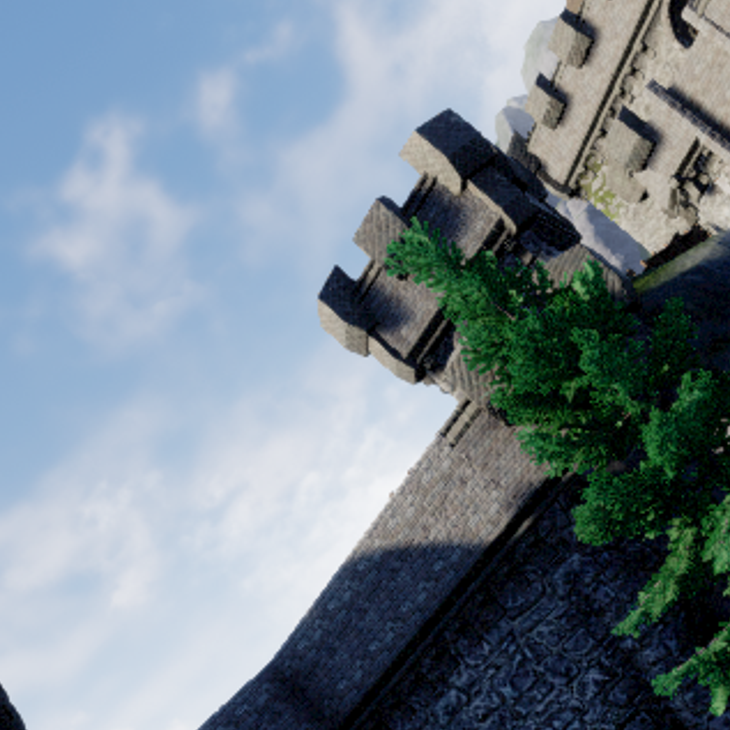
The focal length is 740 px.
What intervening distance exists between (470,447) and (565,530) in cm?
285

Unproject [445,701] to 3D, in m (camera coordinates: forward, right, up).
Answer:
(17.38, 2.00, -8.51)

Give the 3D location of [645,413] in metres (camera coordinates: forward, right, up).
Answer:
(10.39, 4.15, -0.71)

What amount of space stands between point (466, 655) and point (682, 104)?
22.9 metres

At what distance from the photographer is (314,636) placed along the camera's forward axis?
18.8m

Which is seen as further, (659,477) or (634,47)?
(634,47)

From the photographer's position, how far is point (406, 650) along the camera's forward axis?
1738cm

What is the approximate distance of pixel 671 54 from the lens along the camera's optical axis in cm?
3290

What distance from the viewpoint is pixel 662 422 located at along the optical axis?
8.71m

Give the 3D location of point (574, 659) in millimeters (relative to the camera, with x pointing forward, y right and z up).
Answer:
(15630, 4831, -6813)

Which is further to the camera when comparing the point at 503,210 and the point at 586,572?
the point at 503,210

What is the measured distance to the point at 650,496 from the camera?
935cm

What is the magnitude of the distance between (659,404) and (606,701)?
695cm

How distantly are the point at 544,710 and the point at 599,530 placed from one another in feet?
28.2

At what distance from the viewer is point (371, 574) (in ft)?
58.4

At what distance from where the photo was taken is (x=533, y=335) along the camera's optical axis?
1040cm

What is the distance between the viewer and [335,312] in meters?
22.4

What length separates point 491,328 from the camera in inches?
438

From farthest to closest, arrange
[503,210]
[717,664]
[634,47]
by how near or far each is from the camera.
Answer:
[634,47] → [503,210] → [717,664]

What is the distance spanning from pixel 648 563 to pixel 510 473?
143 inches

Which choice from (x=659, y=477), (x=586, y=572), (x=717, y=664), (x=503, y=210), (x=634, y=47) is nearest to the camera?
(x=717, y=664)

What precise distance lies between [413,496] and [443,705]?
556 centimetres

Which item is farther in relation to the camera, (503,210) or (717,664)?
(503,210)
